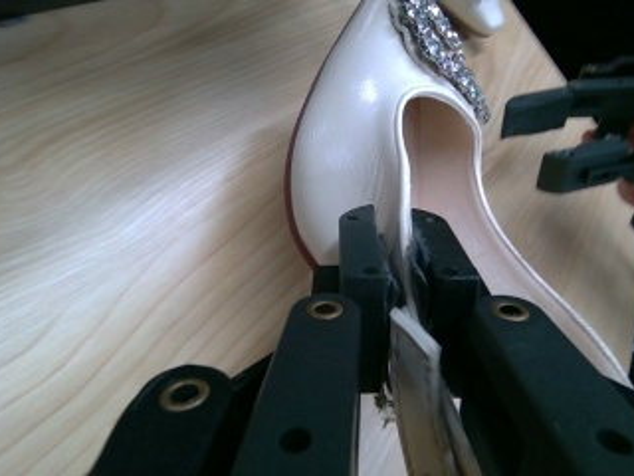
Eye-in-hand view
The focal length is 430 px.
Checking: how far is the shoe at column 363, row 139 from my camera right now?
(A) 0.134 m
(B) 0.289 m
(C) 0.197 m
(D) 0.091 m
A
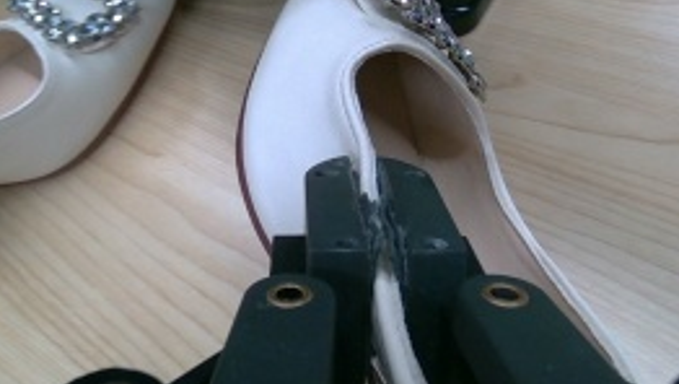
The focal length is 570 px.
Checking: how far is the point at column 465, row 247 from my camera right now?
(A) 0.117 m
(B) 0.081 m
B
